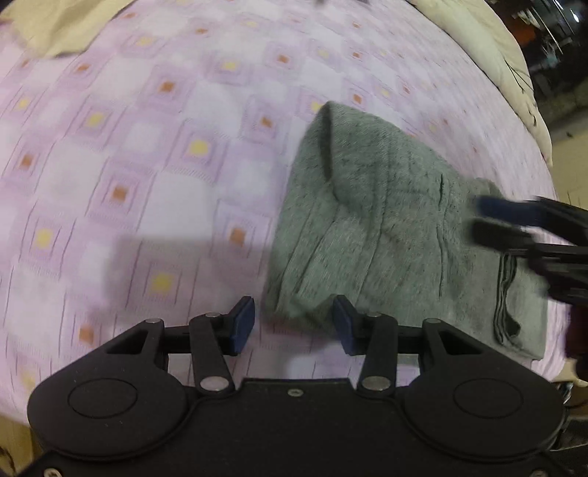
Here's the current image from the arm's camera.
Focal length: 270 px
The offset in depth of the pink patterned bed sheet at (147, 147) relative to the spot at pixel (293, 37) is -8.5 cm.
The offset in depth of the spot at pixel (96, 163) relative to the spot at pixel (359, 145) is -5.8 cm.
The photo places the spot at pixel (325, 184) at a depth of 17.2 cm.
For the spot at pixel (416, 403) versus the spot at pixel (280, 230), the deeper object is the spot at pixel (280, 230).
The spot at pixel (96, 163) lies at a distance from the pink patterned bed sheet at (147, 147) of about 3.4 cm.
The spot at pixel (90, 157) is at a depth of 12.0 cm.
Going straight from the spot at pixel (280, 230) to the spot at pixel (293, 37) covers 21.2 cm.
